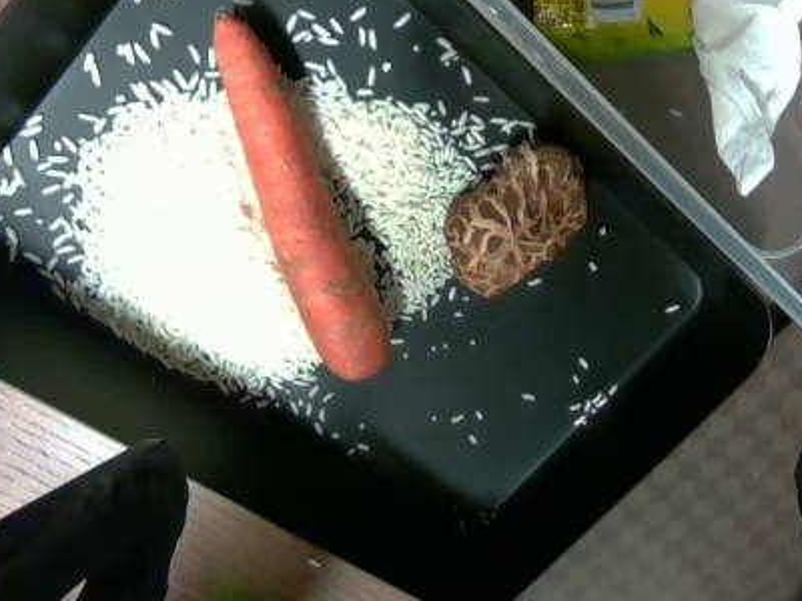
left or right from the gripper to the black tray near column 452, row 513: Left.
left or right from the gripper to the carrot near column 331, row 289: Left.
end effector to the carrot axial: 127 mm.
the black tray depth along approach from the fingertips: 150 mm.
